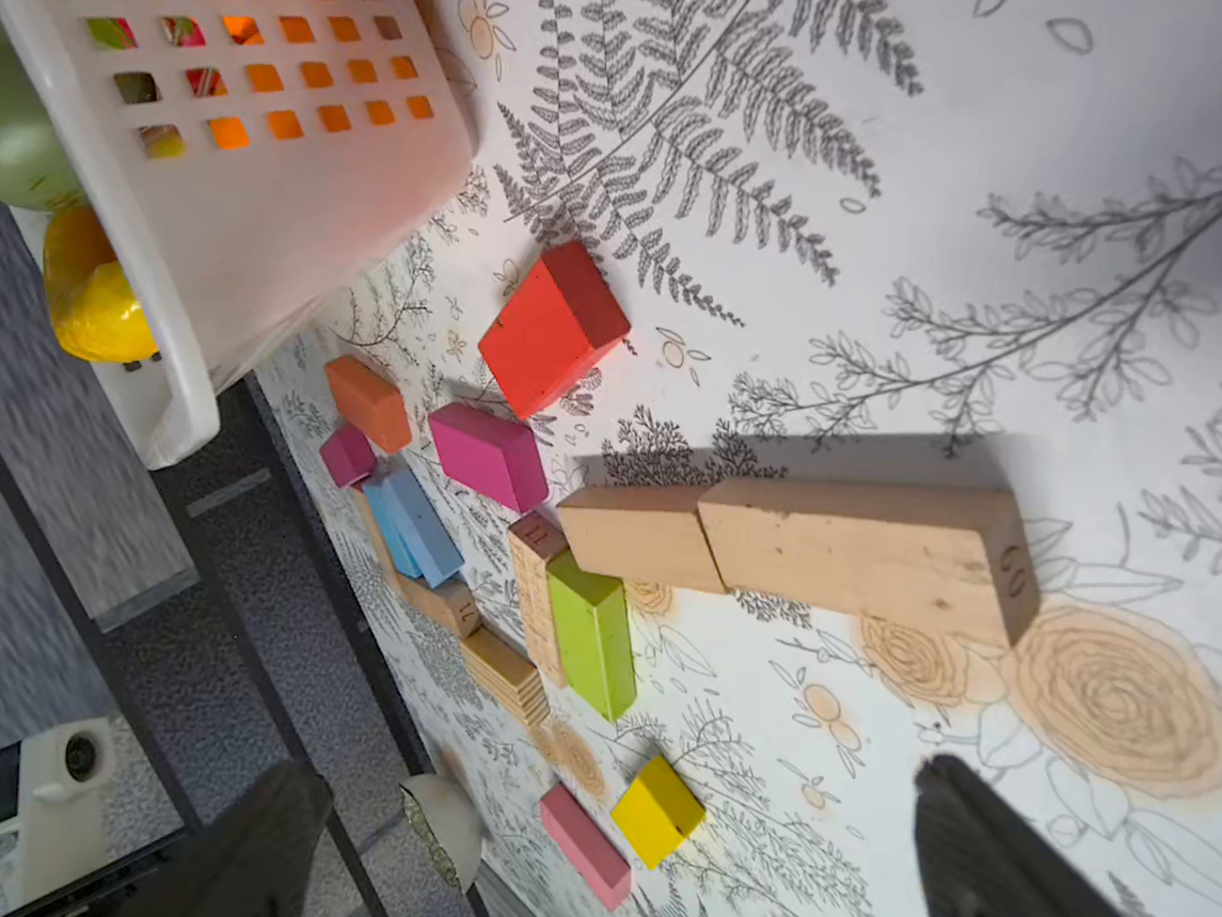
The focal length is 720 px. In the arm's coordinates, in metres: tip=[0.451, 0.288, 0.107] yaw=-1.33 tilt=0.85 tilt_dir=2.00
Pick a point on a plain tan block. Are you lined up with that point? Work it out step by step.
Plain tan block: pixel (919, 557)
Where the gripper would land if it went straight down: (926, 499)
Error right in the image ≈ 0.004 m
Error up in the image ≈ -0.009 m
Image right, in the arm's axes = (cos(yaw), sin(yaw)) = (cos(-1.33), sin(-1.33)) = (0.238, -0.971)
Image up, in the arm's axes = (-sin(yaw), cos(yaw)) = (0.971, 0.238)
Move = error right × image right + error up × image up = 0.004 × (0.238, -0.971) + (-0.009) × (0.971, 0.238) = (-0.008, -0.006) m
Target = tip + move = (0.451, 0.288) + (-0.008, -0.006) = (0.443, 0.282) m
Distance to move = √((-0.008)² + (-0.006)²) = 0.010 m
Lined up (within 0.02 m)? 0.010 < 0.02, so yes
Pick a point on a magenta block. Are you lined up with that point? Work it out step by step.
Magenta block: pixel (485, 446)
Where the gripper would land if it went straight down: (926, 499)
Error right in the image ≈ -0.153 m
Error up in the image ≈ -0.076 m, ignoring height (the point only appears above the landing spot because of the viewpoint)
Image right, in the arm's axes = (cos(yaw), sin(yaw)) = (cos(-1.33), sin(-1.33)) = (0.238, -0.971)
Image up, in the arm's axes = (-sin(yaw), cos(yaw)) = (0.971, 0.238)
Move = error right × image right + error up × image up = -0.153 × (0.238, -0.971) + (-0.076) × (0.971, 0.238) = (-0.110, 0.130) m
Target = tip + move = (0.451, 0.288) + (-0.110, 0.130) = (0.341, 0.418) m
Distance to move = √((-0.110)² + 0.130²) = 0.170 m
Lined up (within 0.02 m)? 0.170 ≥ 0.02, so no
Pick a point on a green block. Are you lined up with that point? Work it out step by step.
Green block: pixel (591, 619)
Where the gripper would land if it went straight down: (926, 499)
Error right in the image ≈ -0.095 m
Error up in the image ≈ -0.117 m
Image right, in the arm's axes = (cos(yaw), sin(yaw)) = (cos(-1.33), sin(-1.33)) = (0.238, -0.971)
Image up, in the arm's axes = (-sin(yaw), cos(yaw)) = (0.971, 0.238)
Move = error right × image right + error up × image up = -0.095 × (0.238, -0.971) + (-0.117) × (0.971, 0.238) = (-0.136, 0.064) m
Target = tip + move = (0.451, 0.288) + (-0.136, 0.064) = (0.315, 0.352) m
Distance to move = √((-0.136)² + 0.064²) = 0.150 m
Lined up (within 0.02 m)? 0.150 ≥ 0.02, so no
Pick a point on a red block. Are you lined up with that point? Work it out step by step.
Red block: pixel (556, 330)
Where the gripper would land if it went straight down: (926, 499)
Error right in the image ≈ -0.105 m
Error up in the image ≈ -0.007 m, ignoring height (the point only appears above the landing spot because of the viewpoint)
Image right, in the arm's axes = (cos(yaw), sin(yaw)) = (cos(-1.33), sin(-1.33)) = (0.238, -0.971)
Image up, in the arm's axes = (-sin(yaw), cos(yaw)) = (0.971, 0.238)
Move = error right × image right + error up × image up = -0.105 × (0.238, -0.971) + (-0.007) × (0.971, 0.238) = (-0.032, 0.100) m
Target = tip + move = (0.451, 0.288) + (-0.032, 0.100) = (0.419, 0.388) m
Distance to move = √((-0.032)² + 0.100²) = 0.105 m
Lined up (within 0.02 m)? 0.105 ≥ 0.02, so no
